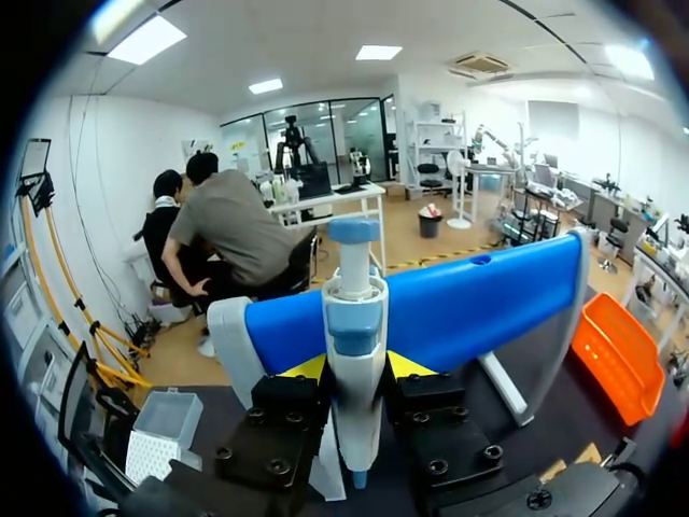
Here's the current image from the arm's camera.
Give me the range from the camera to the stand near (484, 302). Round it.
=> 12 centimeters
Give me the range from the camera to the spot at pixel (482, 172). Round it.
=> 243 centimeters
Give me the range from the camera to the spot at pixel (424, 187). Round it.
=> 286 centimeters
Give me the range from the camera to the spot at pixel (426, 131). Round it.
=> 384 centimeters
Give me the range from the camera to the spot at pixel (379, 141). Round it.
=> 511 centimeters
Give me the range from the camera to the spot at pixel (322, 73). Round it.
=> 309 centimeters
